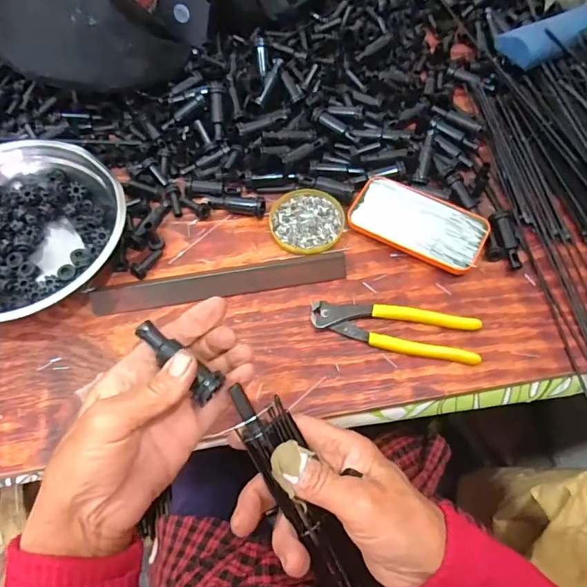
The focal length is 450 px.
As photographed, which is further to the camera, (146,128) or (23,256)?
(146,128)

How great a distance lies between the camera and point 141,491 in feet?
0.891

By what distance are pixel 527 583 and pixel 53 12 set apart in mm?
711

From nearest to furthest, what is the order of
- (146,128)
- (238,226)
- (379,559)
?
1. (379,559)
2. (238,226)
3. (146,128)

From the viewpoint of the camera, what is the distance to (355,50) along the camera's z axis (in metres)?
0.629

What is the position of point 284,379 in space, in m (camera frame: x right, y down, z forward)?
(-0.008, 0.083, 0.441)

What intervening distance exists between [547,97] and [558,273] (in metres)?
0.247

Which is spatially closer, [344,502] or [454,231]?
[344,502]

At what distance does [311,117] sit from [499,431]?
0.941m

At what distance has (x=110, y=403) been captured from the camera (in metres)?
0.257

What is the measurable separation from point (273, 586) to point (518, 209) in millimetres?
483

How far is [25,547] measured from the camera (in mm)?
253

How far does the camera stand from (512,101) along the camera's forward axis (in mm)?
589

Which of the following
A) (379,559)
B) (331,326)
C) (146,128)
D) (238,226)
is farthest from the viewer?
(146,128)

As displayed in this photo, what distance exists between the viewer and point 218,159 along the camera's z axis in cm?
55.6

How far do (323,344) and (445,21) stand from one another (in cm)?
54.9

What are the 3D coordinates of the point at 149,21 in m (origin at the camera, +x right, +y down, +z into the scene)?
(-0.186, -0.353, 0.588)

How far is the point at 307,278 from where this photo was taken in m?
0.492

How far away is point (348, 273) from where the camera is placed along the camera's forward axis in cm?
49.4

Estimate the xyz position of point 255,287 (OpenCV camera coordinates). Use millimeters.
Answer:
(-41, -6, 487)

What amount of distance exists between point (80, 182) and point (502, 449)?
1101 mm

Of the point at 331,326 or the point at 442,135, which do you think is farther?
the point at 442,135

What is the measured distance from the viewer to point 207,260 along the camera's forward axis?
0.504 m
